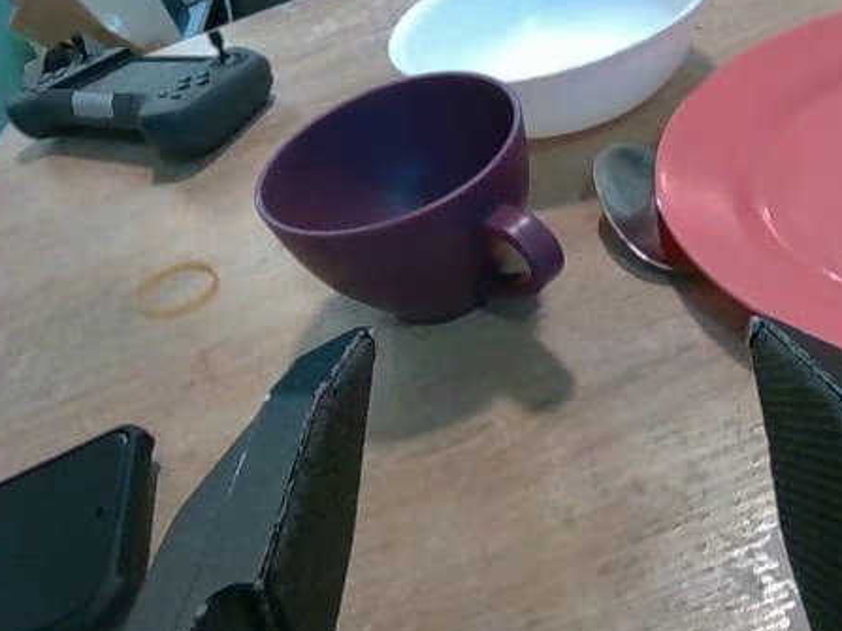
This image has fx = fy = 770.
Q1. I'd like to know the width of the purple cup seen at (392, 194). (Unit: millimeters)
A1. Maybe 83 millimeters.

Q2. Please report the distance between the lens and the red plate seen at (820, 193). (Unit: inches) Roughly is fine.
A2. Roughly 11 inches.

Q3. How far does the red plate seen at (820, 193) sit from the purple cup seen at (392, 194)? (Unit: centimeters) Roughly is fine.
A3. 16 centimeters

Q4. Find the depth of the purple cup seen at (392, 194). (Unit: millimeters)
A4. It's roughly 314 millimeters from the lens.

